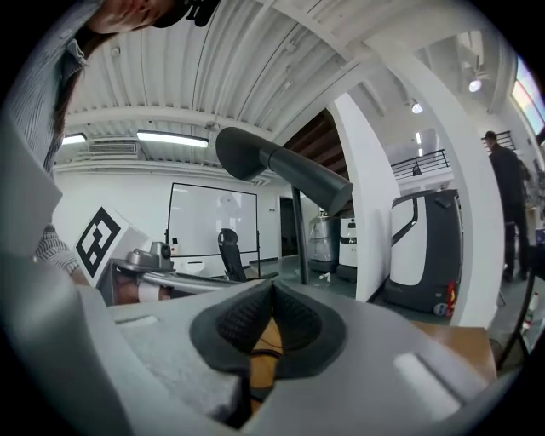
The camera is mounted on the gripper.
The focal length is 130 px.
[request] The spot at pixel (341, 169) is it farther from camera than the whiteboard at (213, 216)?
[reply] yes
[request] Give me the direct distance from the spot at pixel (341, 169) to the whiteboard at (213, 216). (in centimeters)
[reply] About 234.5 cm.
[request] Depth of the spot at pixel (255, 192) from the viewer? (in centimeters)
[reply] Maybe 368.9 cm.
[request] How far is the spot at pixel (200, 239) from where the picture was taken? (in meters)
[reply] It's about 1.470 m away.
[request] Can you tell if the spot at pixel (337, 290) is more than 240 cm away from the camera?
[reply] no
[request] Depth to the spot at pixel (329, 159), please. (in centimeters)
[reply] About 215.0 cm from the camera.
